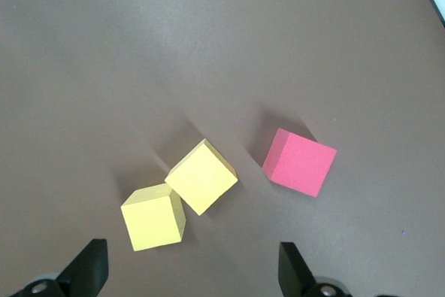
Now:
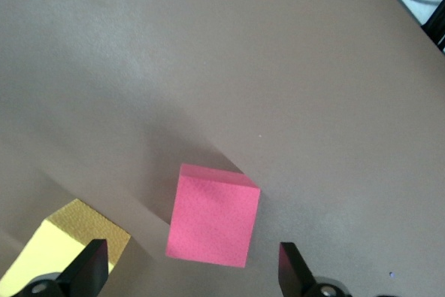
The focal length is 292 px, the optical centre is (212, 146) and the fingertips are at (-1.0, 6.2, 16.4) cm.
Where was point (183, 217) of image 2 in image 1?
[286, 158]
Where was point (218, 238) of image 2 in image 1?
[304, 175]
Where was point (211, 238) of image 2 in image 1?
[300, 174]
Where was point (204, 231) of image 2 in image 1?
[297, 169]
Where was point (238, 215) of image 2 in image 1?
[319, 163]
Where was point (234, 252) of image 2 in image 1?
[312, 185]
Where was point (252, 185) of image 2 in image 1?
[332, 147]
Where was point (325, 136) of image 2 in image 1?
[377, 127]
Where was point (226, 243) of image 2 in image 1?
[308, 179]
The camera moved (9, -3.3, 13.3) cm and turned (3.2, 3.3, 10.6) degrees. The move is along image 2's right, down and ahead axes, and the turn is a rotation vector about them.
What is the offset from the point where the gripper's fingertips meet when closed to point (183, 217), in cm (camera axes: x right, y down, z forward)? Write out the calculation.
Same point in image 1: (286, 158)
Lens distortion: small
With the camera's turn undone = (286, 158) rotated by (-3.2, -3.3, -10.6) degrees = (271, 162)
Parallax in x = 271 − 183 = 88 px
Pixels from centre = 271 − 212 = 59 px
Depth = (focal length × move right − pixels from centre × move ahead) / parallax = (292 × 9 − 59 × 13.3) / 88 = (2628 − 784.7) / 88 = 1843.3 / 88 = 20.9 cm
Right of the camera = (x − centre x) × depth / focal length = (183 − 212) × 20.9 / 292 = -2.1 cm
Down from the camera = (y − centre y) × depth / focal length = (217 − 146) × 20.9 / 292 = 5.1 cm
From the fingertips = (right, down, depth) − fingertips = (-2.1, 5.1, 20.9) − (-1.0, 6.2, 16.4) = (-1.1, -1.1, 4.5) cm
If I closed now, would that point be between the fingertips? no
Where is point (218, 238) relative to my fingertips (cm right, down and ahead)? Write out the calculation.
Same point in image 1: (304, 175)
Lens distortion: small
With the camera's turn undone = (304, 175) rotated by (-3.2, -3.3, -10.6) degrees = (292, 175)
Parallax in x = 292 − 218 = 74 px
Pixels from centre = 292 − 212 = 80 px
Depth = (focal length × move right − pixels from centre × move ahead) / parallax = (292 × 9 − 80 × 13.3) / 74 = (2628 − 1064) / 74 = 1564 / 74 = 21.1 cm
Right of the camera = (x − centre x) × depth / focal length = (218 − 212) × 21.1 / 292 = 0.4 cm
Down from the camera = (y − centre y) × depth / focal length = (238 − 146) × 21.1 / 292 = 6.6 cm
From the fingertips = (right, down, depth) − fingertips = (0.4, 6.6, 21.1) − (-1.0, 6.2, 16.4) = (1.4, 0.4, 4.7) cm
If I closed now, would that point be between the fingertips? no
